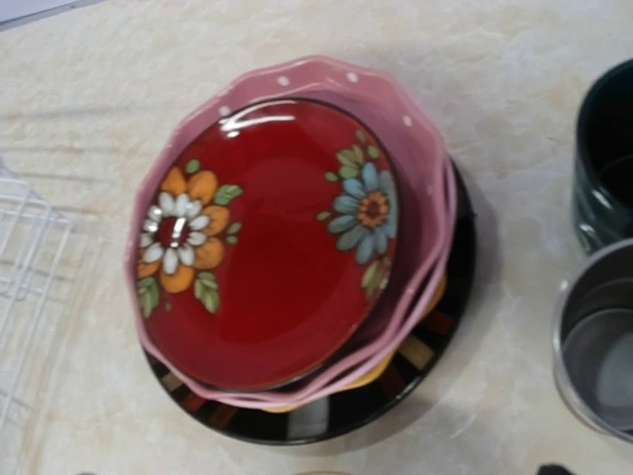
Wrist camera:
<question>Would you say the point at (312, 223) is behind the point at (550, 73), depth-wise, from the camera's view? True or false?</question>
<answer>false</answer>
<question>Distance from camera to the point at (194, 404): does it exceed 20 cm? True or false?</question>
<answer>true</answer>
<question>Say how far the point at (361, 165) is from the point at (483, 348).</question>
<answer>11.7 cm</answer>
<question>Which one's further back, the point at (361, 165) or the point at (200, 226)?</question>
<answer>the point at (200, 226)</answer>
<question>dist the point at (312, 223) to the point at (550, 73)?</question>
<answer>19.1 cm</answer>
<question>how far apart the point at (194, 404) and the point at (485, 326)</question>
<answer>17.1 cm</answer>
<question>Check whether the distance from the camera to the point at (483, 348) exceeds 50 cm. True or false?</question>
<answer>false</answer>
